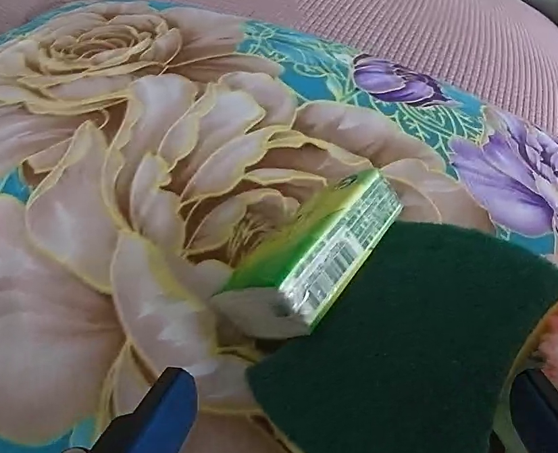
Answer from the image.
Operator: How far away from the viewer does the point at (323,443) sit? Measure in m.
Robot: 0.097 metres
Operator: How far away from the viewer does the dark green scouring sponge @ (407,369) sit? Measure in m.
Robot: 0.104 metres
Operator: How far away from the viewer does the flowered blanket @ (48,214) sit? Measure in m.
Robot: 0.171 metres
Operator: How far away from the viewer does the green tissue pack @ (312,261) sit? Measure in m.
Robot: 0.122 metres
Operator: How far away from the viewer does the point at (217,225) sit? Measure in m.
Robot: 0.181 metres
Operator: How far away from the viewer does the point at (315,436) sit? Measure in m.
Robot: 0.099 metres
